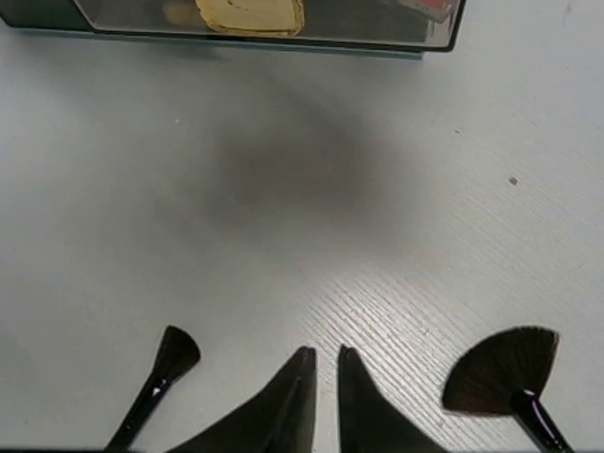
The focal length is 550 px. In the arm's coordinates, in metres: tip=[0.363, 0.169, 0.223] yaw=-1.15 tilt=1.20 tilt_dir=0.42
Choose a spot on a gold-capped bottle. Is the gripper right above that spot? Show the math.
Gold-capped bottle: pixel (247, 0)
Where the gripper would land: (338, 428)
Offset right in the image ~ -0.033 m
Offset up in the image ~ 0.133 m
Image right, in the arm's axes = (cos(yaw), sin(yaw)) = (cos(-1.15), sin(-1.15)) = (0.408, -0.913)
Image up, in the arm's axes = (-sin(yaw), cos(yaw)) = (0.913, 0.408)
Move = offset right * image right + offset up * image up = -0.033 * (0.408, -0.913) + 0.133 * (0.913, 0.408) = (0.108, 0.084) m
New position = tip + move = (0.363, 0.169) + (0.108, 0.084) = (0.471, 0.253) m
Distance to move = sqrt(0.108**2 + 0.084**2) = 0.137 m
Lined up (within 0.02 m)? 0.137 >= 0.02, so no
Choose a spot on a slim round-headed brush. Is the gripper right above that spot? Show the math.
Slim round-headed brush: pixel (168, 361)
Where the gripper would land: (338, 428)
Offset right in the image ~ -0.110 m
Offset up in the image ~ 0.040 m
Image right, in the arm's axes = (cos(yaw), sin(yaw)) = (cos(-1.15), sin(-1.15)) = (0.408, -0.913)
Image up, in the arm's axes = (-sin(yaw), cos(yaw)) = (0.913, 0.408)
Move = offset right * image right + offset up * image up = -0.110 * (0.408, -0.913) + 0.040 * (0.913, 0.408) = (-0.008, 0.117) m
New position = tip + move = (0.363, 0.169) + (-0.008, 0.117) = (0.355, 0.286) m
Distance to move = sqrt((-0.008)**2 + 0.117**2) = 0.117 m
Lined up (within 0.02 m)? 0.117 >= 0.02, so no
